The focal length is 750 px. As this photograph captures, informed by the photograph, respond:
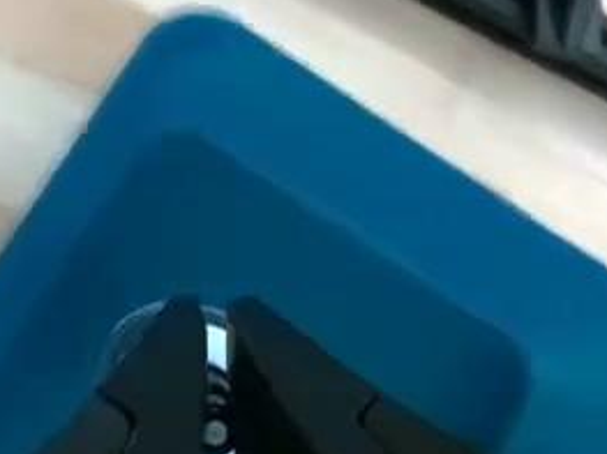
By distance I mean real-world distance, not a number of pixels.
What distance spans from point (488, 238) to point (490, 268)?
0.021m

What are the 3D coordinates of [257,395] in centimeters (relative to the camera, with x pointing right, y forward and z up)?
(-0.5, 8.2, -1.8)

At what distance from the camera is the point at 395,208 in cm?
25.1

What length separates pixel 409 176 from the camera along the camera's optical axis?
230mm

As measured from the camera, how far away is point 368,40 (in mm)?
289

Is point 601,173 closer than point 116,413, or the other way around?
point 116,413

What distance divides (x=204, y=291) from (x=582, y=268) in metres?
0.115

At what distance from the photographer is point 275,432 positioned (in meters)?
0.076

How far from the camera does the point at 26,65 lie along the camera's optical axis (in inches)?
9.76

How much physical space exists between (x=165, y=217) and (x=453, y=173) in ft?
0.316

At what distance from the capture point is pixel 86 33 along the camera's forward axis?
0.256 m

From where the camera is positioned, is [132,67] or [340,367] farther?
[132,67]

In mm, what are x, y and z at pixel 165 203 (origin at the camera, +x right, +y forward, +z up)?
(-48, 255, 8)

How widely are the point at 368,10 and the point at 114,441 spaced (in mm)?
251

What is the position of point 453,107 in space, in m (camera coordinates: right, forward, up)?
(0.054, 0.294, 0.045)

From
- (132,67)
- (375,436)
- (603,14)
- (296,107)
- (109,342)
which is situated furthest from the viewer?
(603,14)

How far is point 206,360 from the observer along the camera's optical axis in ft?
0.283

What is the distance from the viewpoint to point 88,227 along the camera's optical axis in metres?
0.246

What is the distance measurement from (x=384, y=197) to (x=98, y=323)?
102mm

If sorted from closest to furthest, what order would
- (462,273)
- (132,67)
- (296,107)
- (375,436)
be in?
(375,436) → (132,67) → (296,107) → (462,273)

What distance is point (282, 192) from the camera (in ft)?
0.880

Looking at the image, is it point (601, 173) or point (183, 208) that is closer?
point (183, 208)
